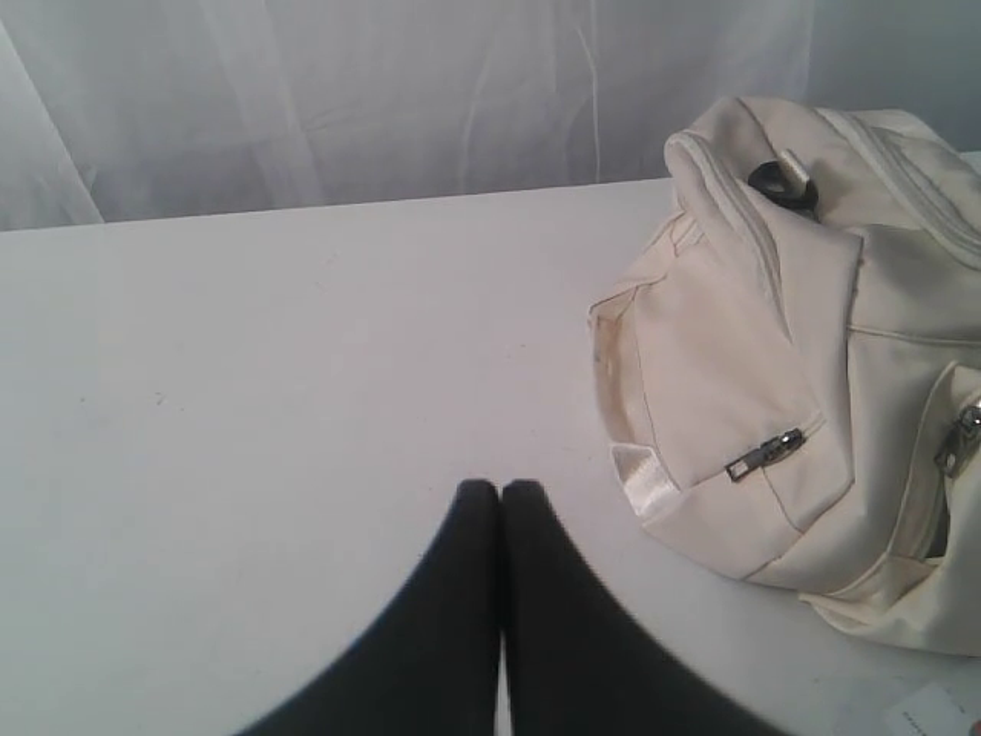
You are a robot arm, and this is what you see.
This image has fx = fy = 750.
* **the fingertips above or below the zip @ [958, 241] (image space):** below
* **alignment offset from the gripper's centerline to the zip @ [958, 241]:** right: 18 cm / up: 0 cm
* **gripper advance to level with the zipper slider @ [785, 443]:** 23 cm
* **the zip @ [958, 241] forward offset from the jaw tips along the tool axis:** 18 cm
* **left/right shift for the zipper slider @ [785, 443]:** right: 14 cm
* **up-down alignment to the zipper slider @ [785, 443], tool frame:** down: 11 cm
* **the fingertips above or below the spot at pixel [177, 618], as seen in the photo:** above
